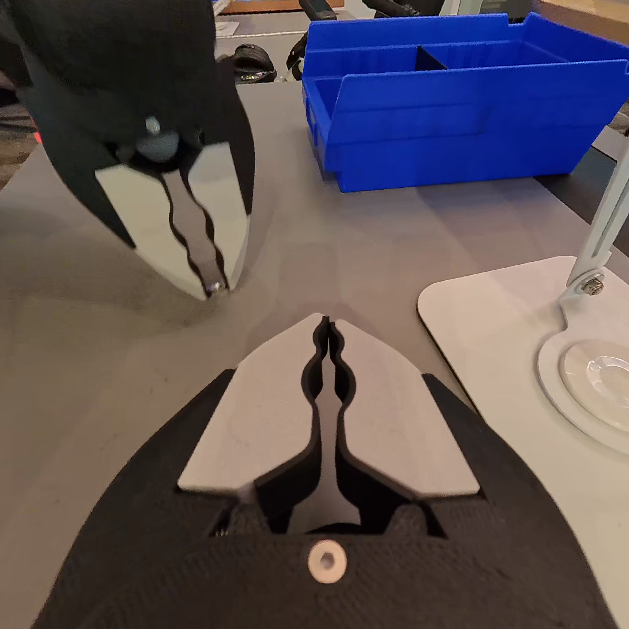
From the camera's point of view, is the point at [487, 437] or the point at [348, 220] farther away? The point at [348, 220].
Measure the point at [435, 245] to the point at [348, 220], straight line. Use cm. 8.6 centimeters.
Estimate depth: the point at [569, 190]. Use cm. 33.9 centimeters.
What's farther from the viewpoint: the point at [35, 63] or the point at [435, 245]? The point at [435, 245].
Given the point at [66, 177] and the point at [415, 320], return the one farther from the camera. The point at [415, 320].
